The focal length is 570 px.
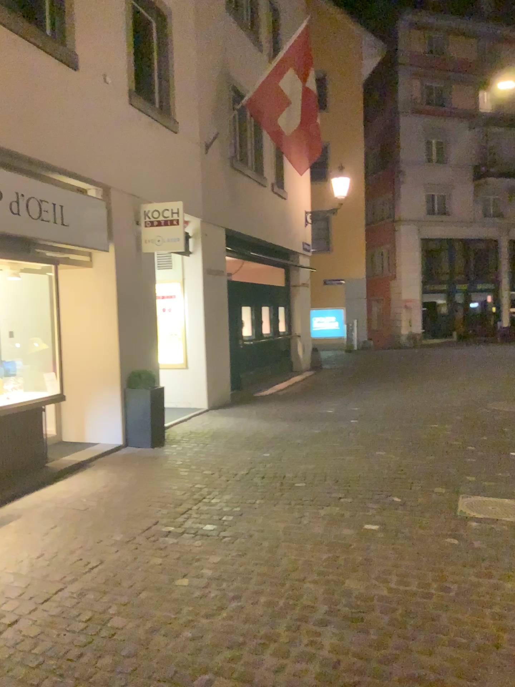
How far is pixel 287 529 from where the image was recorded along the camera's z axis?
407 cm

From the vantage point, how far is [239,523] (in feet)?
13.9

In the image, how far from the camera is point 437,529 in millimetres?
3904

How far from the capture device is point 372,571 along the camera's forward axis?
3330mm

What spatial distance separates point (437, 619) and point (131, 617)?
5.15 ft

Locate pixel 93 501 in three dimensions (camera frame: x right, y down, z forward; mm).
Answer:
(-1379, 1407, 4836)

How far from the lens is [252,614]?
2953 mm

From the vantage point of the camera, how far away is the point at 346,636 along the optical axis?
8.88 ft

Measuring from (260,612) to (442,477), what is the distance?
258 centimetres

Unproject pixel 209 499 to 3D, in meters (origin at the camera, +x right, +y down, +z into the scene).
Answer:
(-0.40, 1.38, 4.82)

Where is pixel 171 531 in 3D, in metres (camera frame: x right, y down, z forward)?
(-0.62, 1.43, 4.16)

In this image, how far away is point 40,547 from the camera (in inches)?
156

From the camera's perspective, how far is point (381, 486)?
4871 millimetres

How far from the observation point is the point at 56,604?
3.21 meters
